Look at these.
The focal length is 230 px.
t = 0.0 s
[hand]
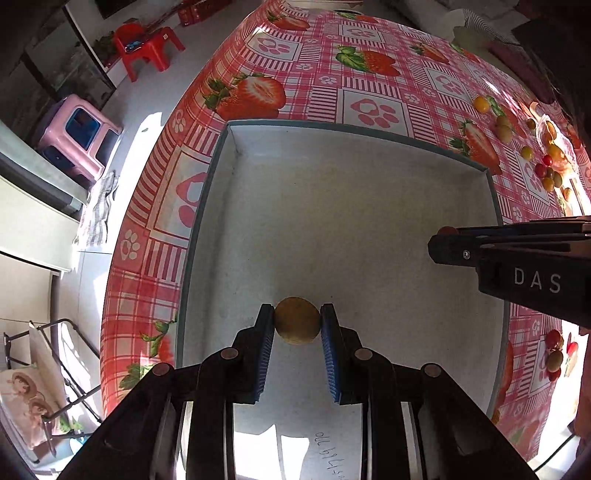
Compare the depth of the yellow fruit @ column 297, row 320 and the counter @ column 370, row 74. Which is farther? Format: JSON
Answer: {"answer": "counter"}
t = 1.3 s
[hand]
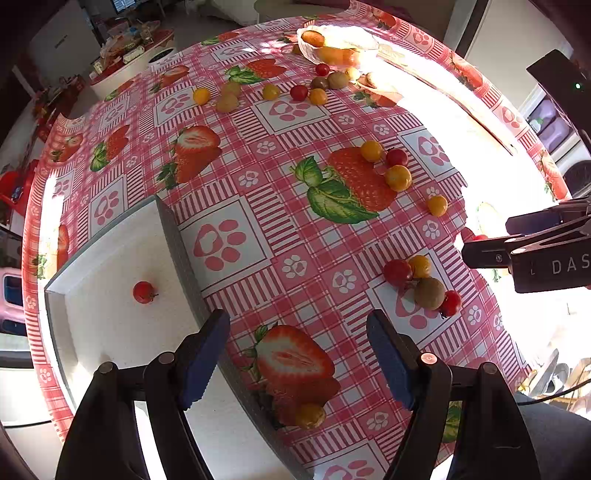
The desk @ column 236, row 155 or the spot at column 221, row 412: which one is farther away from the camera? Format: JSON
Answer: {"answer": "desk @ column 236, row 155"}
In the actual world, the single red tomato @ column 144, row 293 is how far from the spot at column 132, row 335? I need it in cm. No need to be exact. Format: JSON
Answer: {"answer_cm": 5}
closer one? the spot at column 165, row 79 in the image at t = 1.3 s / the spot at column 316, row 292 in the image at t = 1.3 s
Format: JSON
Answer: {"answer": "spot at column 316, row 292 in the image at t = 1.3 s"}
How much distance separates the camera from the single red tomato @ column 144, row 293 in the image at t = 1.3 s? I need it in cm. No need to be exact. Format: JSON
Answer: {"answer_cm": 16}
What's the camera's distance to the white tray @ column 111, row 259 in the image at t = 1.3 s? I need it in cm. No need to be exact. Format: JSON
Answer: {"answer_cm": 18}
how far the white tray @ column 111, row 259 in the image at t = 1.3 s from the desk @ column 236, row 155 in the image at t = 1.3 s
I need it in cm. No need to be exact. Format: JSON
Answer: {"answer_cm": 17}
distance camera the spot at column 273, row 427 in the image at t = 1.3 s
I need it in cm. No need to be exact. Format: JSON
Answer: {"answer_cm": 14}
